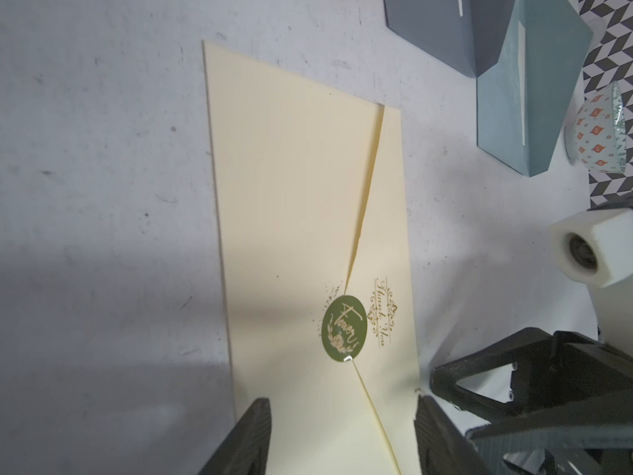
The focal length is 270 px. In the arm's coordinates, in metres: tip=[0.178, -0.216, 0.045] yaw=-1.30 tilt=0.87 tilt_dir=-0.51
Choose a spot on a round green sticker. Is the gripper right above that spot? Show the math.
Round green sticker: pixel (343, 330)
Spot straight below the gripper: (287, 379)
Error right in the image: about 0.032 m
Error up in the image: about 0.016 m
Image right, in the arm's axes = (cos(yaw), sin(yaw)) = (cos(-1.30), sin(-1.30)) = (0.267, -0.964)
Image up, in the arm's axes = (-sin(yaw), cos(yaw)) = (0.964, 0.267)
Move = error right * image right + error up * image up = 0.032 * (0.267, -0.964) + 0.016 * (0.964, 0.267) = (0.024, -0.027) m
Target = tip + move = (0.178, -0.216) + (0.024, -0.027) = (0.202, -0.243) m
Distance to move = sqrt(0.024^2 + (-0.027)^2) = 0.036 m
Lined up (within 0.02 m)? 0.036 >= 0.02, so no
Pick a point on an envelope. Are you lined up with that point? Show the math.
Envelope: pixel (305, 144)
Spot straight below the gripper: (287, 379)
Error right in the image: about 0.007 m
Error up in the image: about 0.099 m
Image right, in the arm's axes = (cos(yaw), sin(yaw)) = (cos(-1.30), sin(-1.30)) = (0.267, -0.964)
Image up, in the arm's axes = (-sin(yaw), cos(yaw)) = (0.964, 0.267)
Move = error right * image right + error up * image up = 0.007 * (0.267, -0.964) + 0.099 * (0.964, 0.267) = (0.097, 0.020) m
Target = tip + move = (0.178, -0.216) + (0.097, 0.020) = (0.275, -0.196) m
Distance to move = sqrt(0.097^2 + 0.020^2) = 0.099 m
Lined up (within 0.02 m)? 0.099 >= 0.02, so no
